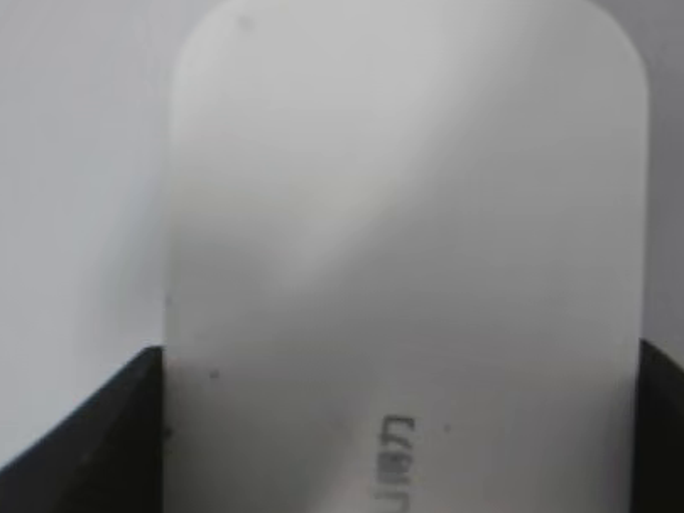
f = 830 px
(1) The eraser located at [406, 309] — depth? Use m. No need to be exact. Answer in JSON.
Solution: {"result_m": 0.10}
(2) How far apart, point to point, are pixel [625, 156] and the eraser located at [406, 309]? Use m. No need to be exact. Answer in JSON.
Solution: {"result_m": 0.03}
(3) What's the range from the camera to pixel [363, 93]? Use m. No need to be exact. Answer in JSON.
Solution: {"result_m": 0.10}
(4) For this photo, is pixel [556, 206] or pixel [110, 161] closer to the camera? Answer in JSON.
Solution: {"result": "pixel [556, 206]"}
(5) How much is the distance from pixel [110, 161] to pixel [556, 206]? Use m. No need to be exact. Answer in JSON.
Solution: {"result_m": 0.09}
